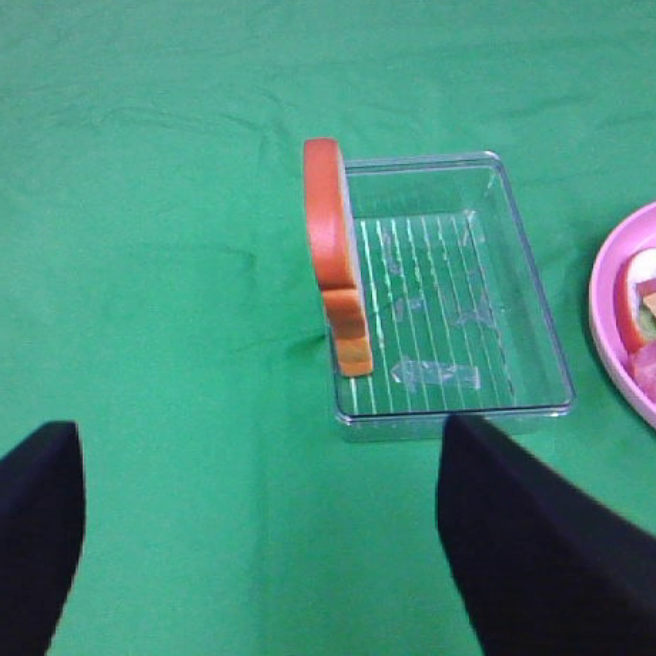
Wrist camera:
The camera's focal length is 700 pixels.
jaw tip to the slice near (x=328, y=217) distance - 25.5 cm.
